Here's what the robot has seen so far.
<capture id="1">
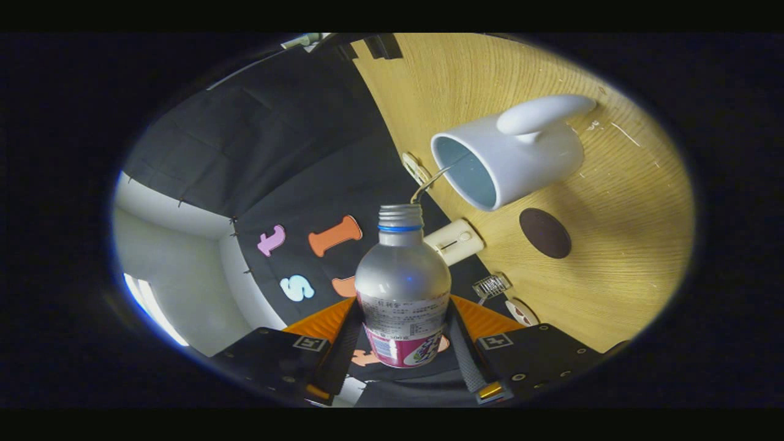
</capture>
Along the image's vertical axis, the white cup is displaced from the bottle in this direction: up.
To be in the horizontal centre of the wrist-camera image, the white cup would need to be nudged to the left.
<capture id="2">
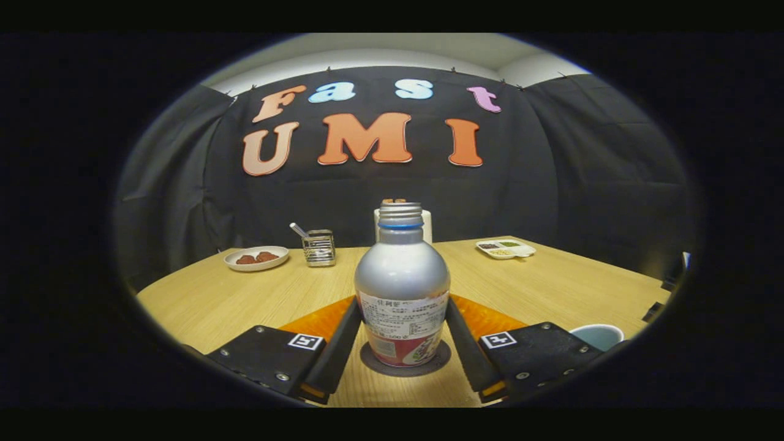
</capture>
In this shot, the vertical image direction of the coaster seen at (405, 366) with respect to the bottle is down.
